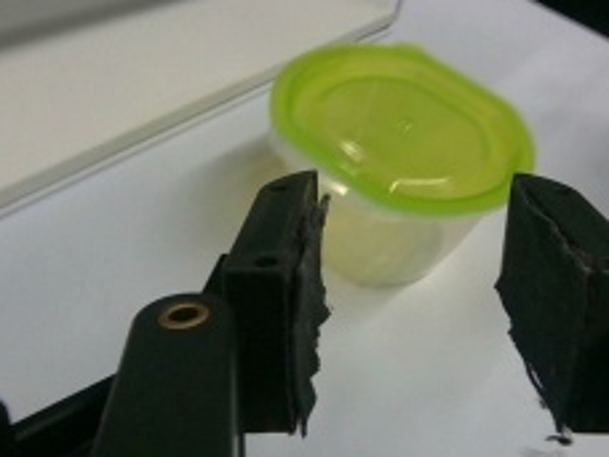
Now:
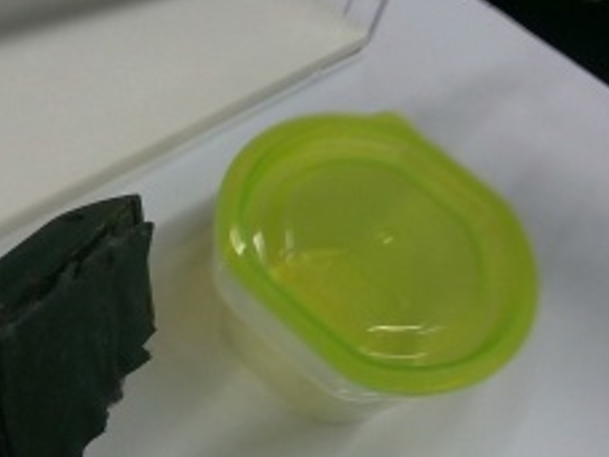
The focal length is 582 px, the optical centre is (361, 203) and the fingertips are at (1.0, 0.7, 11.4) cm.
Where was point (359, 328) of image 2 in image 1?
[389, 179]
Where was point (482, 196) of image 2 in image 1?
[484, 99]
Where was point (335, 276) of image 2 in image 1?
[366, 150]
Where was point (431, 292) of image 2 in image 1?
[446, 159]
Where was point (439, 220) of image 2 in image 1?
[450, 116]
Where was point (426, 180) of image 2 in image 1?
[437, 90]
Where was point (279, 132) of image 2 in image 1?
[316, 54]
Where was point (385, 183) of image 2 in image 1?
[404, 92]
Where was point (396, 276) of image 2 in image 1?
[416, 150]
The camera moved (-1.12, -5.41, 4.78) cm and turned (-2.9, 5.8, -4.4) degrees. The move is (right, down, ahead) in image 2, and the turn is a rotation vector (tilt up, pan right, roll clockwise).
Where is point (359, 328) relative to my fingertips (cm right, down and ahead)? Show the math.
Same point in image 1: (389, 179)
Lens distortion: small
Corrected for the turn = (389, 179) rotated by (2.9, -5.8, 4.4) degrees = (333, 149)
Disparity in y = 149 - 328 = -179 px
Pixels from centre = 149 - 203 = -54 px
Depth = (focal length × move down - pixels from centre × move ahead) / disparity = (582 × (-5.41) - (-54) × 4.78) / (-179) = (-3148.62 - (-258.12)) / (-179) = -2890.5 / (-179) = 16.1 cm
Right of the camera = (x - centre x) × depth / focal length = (359 - 361) × 16.1 / 582 = -0.1 cm
Down from the camera = (y - centre y) × depth / focal length = (328 - 203) × 16.1 / 582 = 3.5 cm
Offset = (right, down, depth) - fingertips = (-0.1, 3.5, 16.1) - (1.0, 0.7, 11.4) = (-1.1, 2.8, 4.7) cm
Between the fingers? no
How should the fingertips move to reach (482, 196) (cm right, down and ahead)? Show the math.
Same point in image 1: (484, 99)
Lens distortion: small
Corrected for the turn = (484, 99) rotated by (2.9, -5.8, 4.4) degrees = (433, 78)
Disparity in y = 78 - 196 = -118 px
Pixels from centre = 78 - 203 = -125 px
Depth = (focal length × move down - pixels from centre × move ahead) / disparity = (582 × (-5.41) - (-125) × 4.78) / (-118) = (-3148.62 - (-597.5)) / (-118) = -2551.12 / (-118) = 21.6 cm
Right of the camera = (x - centre x) × depth / focal length = (482 - 361) × 21.6 / 582 = 4.5 cm
Down from the camera = (y - centre y) × depth / focal length = (196 - 203) × 21.6 / 582 = -0.3 cm
Offset = (right, down, depth) - fingertips = (4.5, -0.3, 21.6) - (1.0, 0.7, 11.4) = (3.5, -1.0, 10.2) cm
Between the fingers? no
